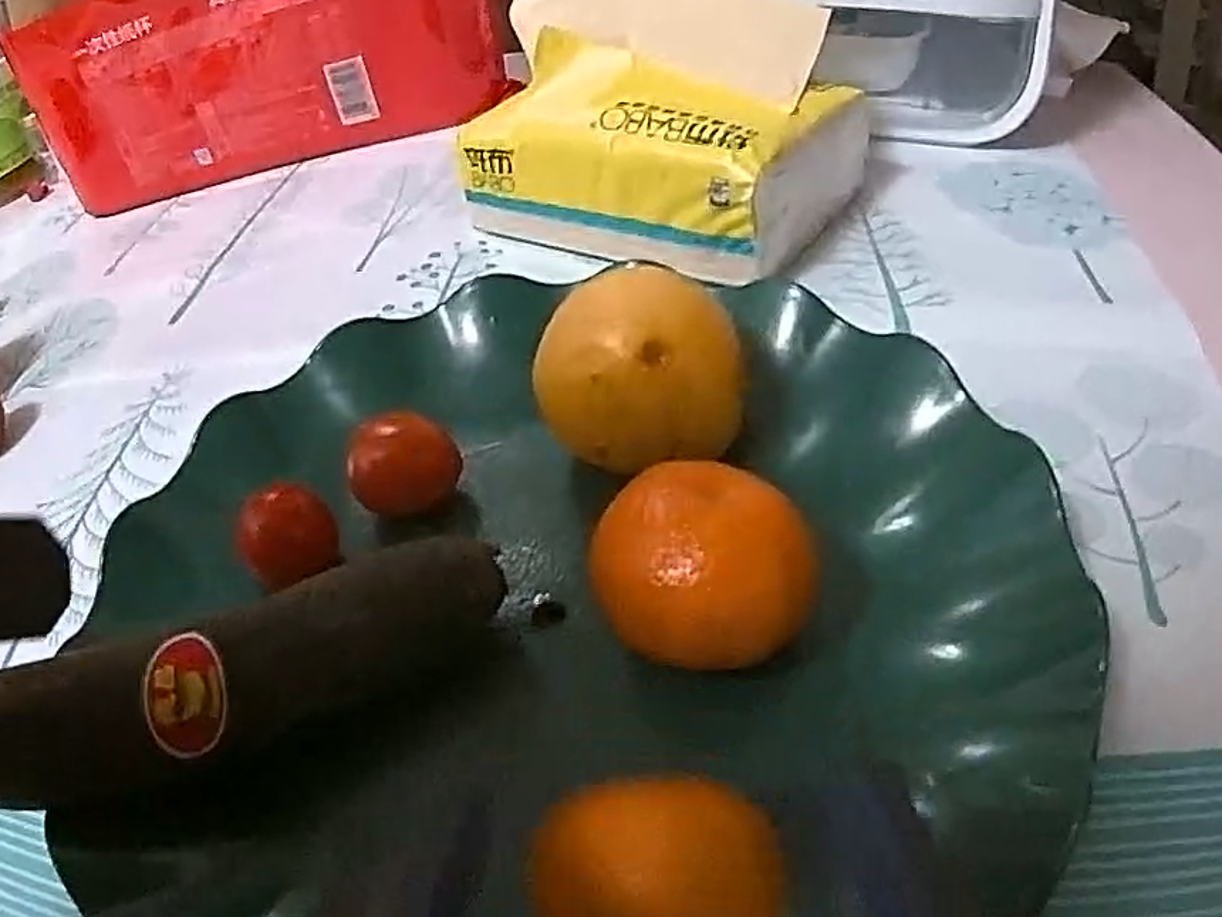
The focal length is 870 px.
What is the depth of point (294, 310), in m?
0.320
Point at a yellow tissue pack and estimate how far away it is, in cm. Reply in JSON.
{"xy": [662, 154], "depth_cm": 27.0}
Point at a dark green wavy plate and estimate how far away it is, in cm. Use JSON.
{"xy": [989, 573], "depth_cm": 18.5}
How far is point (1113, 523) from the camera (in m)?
0.213
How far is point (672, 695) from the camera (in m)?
0.183
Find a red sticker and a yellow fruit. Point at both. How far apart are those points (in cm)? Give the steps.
Red sticker: at (188, 695), depth ≈ 15.7 cm
Yellow fruit: at (641, 367), depth ≈ 19.9 cm
Difference across the image ≈ 11.7 cm
Depth difference = 19.9 - 15.7 = 4.2 cm
Distance = sqrt(difference across the image^2 + depth difference^2) = sqrt(11.7^2 + 4.2^2) = 12.4 cm
